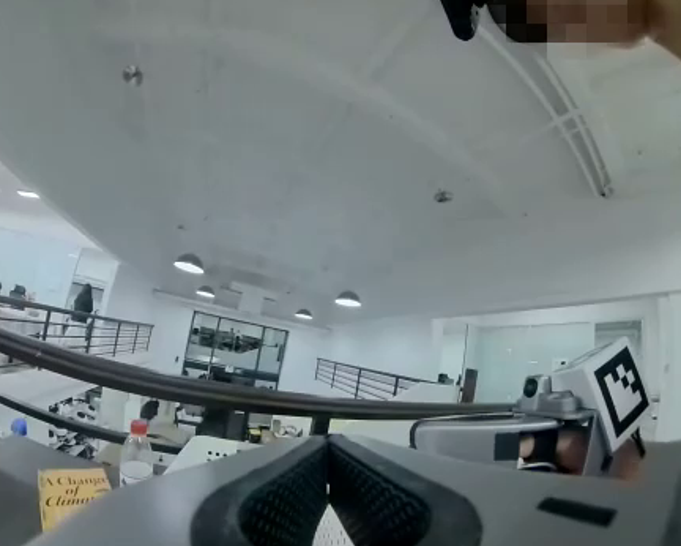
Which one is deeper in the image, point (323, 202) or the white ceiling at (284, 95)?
point (323, 202)
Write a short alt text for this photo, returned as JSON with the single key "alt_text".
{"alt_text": "Wide-angle view from a gripper of a bright indoor space with railings, glass walls and a high ceiling"}
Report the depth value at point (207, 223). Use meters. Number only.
4.13
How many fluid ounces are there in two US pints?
32 fluid ounces
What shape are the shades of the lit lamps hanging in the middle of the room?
The lamp shades are dome-shaped.
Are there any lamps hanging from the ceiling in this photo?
Yes, there are.
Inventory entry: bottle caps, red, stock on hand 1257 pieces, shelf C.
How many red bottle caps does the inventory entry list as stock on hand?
1257 pieces
